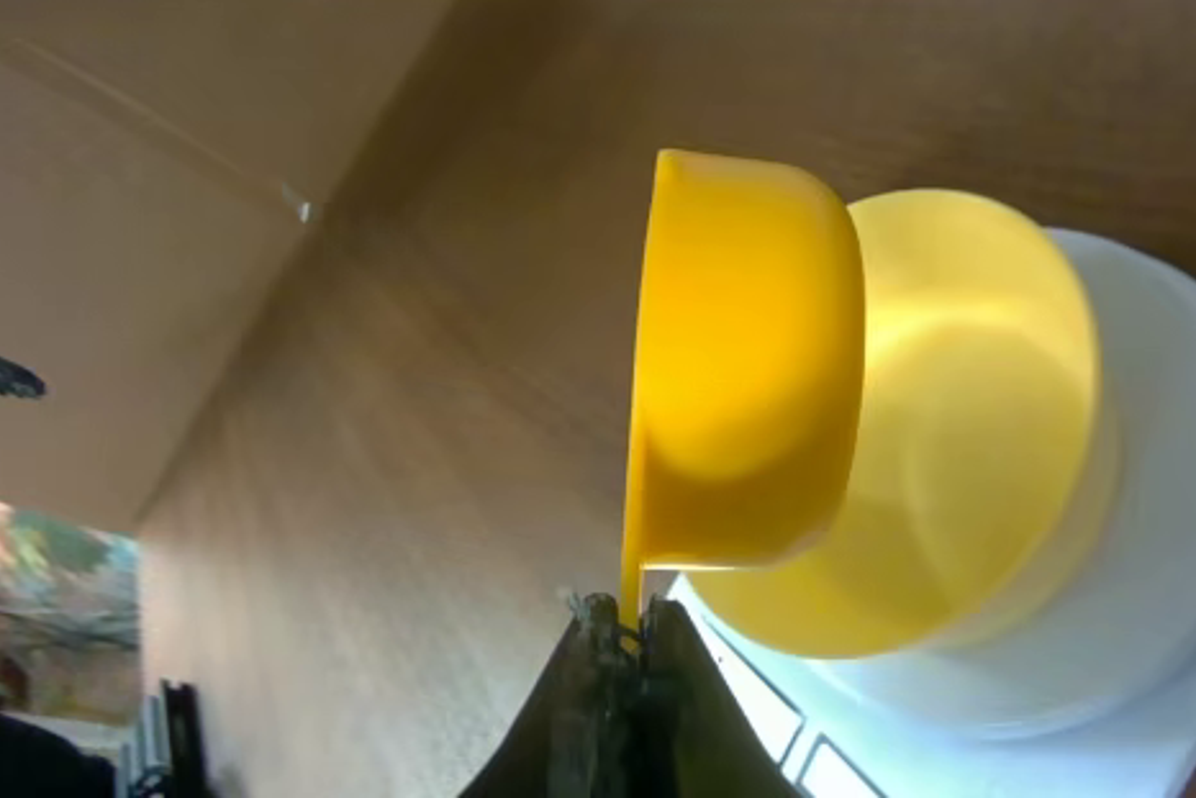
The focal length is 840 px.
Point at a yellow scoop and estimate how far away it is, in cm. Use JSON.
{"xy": [750, 273], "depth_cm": 10.2}
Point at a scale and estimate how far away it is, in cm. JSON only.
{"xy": [1076, 706], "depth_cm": 18.4}
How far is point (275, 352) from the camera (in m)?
0.795
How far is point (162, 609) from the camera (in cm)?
70.6
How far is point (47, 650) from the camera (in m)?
2.131
